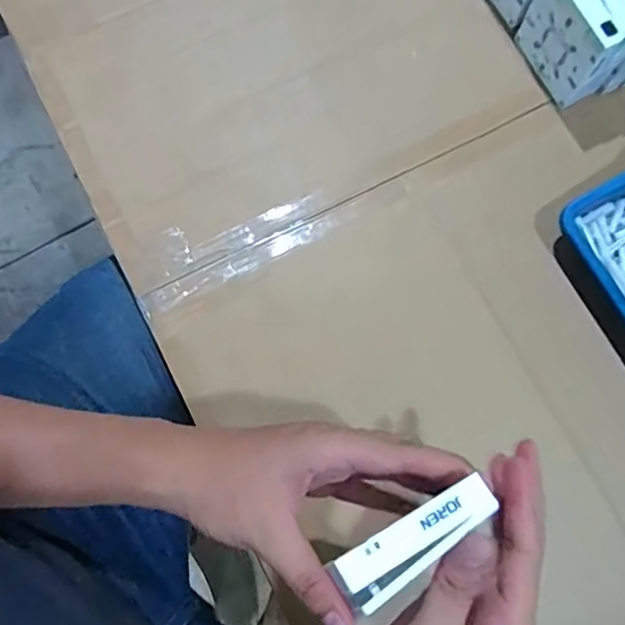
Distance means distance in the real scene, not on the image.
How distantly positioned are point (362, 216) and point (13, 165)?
107.6 cm

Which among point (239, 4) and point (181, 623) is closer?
point (181, 623)

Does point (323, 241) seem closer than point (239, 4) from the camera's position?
Yes

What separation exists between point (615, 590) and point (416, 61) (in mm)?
500

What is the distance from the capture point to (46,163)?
133.3cm

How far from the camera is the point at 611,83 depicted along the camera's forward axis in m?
0.565

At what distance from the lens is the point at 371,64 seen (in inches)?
23.15

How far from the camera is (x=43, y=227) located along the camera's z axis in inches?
51.09

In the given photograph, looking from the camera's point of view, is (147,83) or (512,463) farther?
(147,83)

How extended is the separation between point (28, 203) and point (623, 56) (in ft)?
3.898

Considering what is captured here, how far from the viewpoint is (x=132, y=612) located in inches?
14.75

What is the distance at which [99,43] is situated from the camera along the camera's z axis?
57.3 cm

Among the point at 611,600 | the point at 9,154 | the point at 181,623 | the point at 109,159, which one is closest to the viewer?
the point at 181,623

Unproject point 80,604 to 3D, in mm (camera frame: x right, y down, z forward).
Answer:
(-134, 168, 335)

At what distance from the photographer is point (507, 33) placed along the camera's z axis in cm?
59.0

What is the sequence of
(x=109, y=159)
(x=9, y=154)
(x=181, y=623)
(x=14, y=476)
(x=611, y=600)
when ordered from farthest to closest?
(x=9, y=154), (x=109, y=159), (x=611, y=600), (x=181, y=623), (x=14, y=476)

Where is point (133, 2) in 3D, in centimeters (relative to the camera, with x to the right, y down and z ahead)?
(-17.2, -29.8, 58.9)

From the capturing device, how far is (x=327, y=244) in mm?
532

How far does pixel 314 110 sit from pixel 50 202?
93.7 cm

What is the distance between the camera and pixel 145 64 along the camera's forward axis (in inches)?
22.74

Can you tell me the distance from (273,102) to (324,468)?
1.277 feet

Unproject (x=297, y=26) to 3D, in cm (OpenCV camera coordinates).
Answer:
(-1.5, -28.2, 60.3)

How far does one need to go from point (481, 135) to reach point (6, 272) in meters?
1.080
